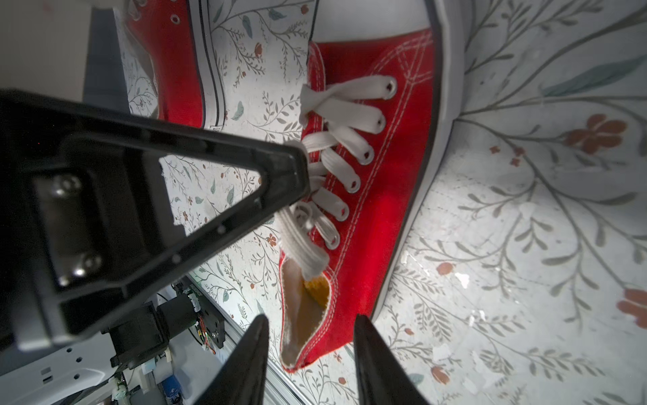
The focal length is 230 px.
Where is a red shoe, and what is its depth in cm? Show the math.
Location: (374, 166)
Edge pixels: (330, 351), (392, 36)
Apparent size = √((392 − 330)² + (351 − 36)²) = 321 px
Actual size ≈ 18.0 cm
Depth = focal length × actual size ÷ apparent size = 230 × 18.0 ÷ 321 = 12.9 cm
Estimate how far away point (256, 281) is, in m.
0.308
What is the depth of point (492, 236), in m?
0.131
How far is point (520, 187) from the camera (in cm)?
11.9
